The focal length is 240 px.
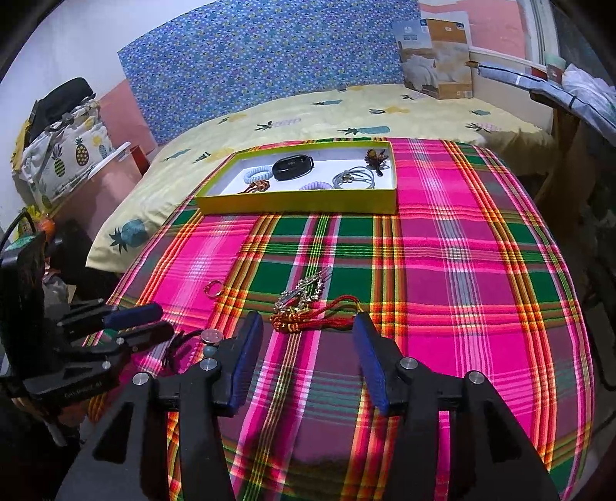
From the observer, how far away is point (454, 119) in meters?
0.683

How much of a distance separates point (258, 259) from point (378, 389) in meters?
0.194

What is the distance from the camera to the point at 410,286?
18.9 centimetres

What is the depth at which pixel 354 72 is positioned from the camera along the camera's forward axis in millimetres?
1142

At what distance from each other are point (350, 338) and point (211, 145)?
987 mm

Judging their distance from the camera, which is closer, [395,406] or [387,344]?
[395,406]

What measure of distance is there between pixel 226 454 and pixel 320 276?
6.80 inches

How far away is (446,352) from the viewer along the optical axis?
0.472 feet

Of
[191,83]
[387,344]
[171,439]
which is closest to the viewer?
[387,344]

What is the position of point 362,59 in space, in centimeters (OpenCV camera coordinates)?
(35.4, -126.1, 107.5)

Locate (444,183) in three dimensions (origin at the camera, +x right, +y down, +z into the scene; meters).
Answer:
(0.194, -0.106, 0.279)

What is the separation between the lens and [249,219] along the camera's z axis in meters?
0.304

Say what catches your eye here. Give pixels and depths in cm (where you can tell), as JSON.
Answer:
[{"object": "yellow-green tray", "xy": [297, 202], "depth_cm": 27.7}, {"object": "plaid cloth", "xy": [462, 270], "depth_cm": 18.7}, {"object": "red knotted cord", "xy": [308, 322]}]

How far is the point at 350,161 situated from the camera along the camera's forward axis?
1.181 feet

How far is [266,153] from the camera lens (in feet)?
1.299

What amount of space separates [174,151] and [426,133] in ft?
3.783

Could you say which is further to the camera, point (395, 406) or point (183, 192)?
point (183, 192)

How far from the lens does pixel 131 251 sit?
603 millimetres
